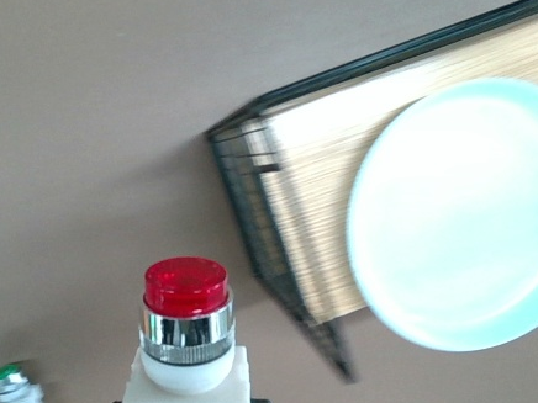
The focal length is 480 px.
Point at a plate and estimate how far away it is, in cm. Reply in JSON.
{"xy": [476, 222], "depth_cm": 34.3}
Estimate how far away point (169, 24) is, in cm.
43.6
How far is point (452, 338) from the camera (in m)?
0.344
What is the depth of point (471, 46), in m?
0.316
